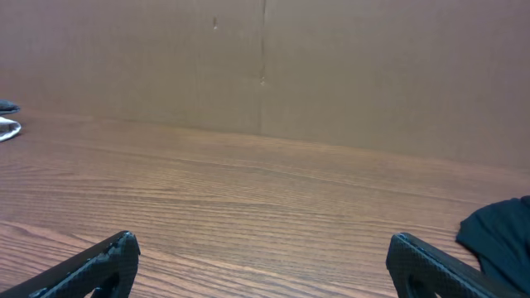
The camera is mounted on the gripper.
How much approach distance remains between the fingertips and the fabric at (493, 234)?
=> 8.4 in
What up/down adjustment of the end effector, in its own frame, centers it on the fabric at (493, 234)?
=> down: 7.4 in
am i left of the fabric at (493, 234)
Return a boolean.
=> true
